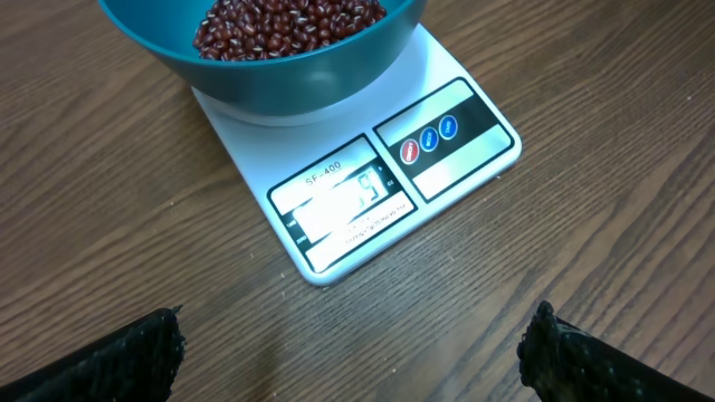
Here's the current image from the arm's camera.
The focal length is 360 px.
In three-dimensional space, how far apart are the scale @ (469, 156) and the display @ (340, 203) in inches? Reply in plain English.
Estimated: 3.2 in.

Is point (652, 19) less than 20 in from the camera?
yes

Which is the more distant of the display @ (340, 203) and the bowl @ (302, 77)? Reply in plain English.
I'd go with the display.

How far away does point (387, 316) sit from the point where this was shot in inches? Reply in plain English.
Its depth is about 7.8 in.

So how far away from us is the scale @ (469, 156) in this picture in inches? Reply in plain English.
Maybe 8.4 in.

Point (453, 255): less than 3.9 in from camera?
no

